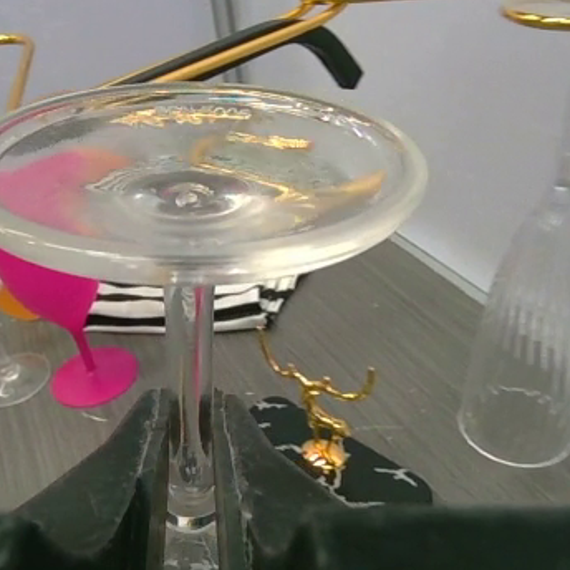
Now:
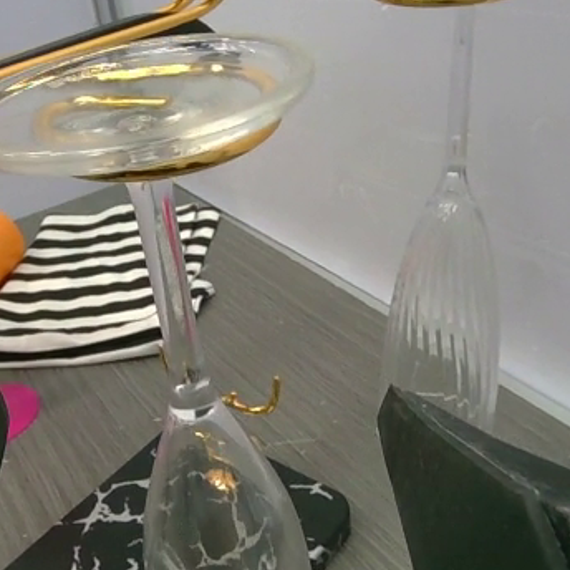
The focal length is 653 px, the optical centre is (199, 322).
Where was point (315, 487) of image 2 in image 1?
[400, 473]
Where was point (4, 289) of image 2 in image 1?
hidden
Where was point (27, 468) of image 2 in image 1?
hidden
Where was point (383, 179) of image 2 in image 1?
[492, 167]
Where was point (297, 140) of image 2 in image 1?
[405, 120]
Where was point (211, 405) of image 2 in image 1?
moved
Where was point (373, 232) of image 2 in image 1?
[477, 220]
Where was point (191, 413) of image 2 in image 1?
moved
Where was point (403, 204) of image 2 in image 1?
[511, 194]
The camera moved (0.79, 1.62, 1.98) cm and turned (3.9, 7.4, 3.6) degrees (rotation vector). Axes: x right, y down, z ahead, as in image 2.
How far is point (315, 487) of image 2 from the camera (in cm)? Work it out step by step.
In image 1: (400, 473)
Lens distortion: small
Without the rotation = (400, 473) rotated by (-3.9, -7.4, -3.6) degrees = (324, 505)
Shift in y = 505 - 487 = 18 px
Pixels from centre = 505 - 322 = 183 px
Depth = (focal length * move down - pixels from centre * move ahead) / shift = (653 * 1.62 - 183 * 1.98) / 18 = (1057.86 - 362.34) / 18 = 695.52 / 18 = 38.6 cm
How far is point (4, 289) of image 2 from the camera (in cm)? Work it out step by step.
In image 1: hidden, so can't triangulate
Estimated depth: about 66.3 cm
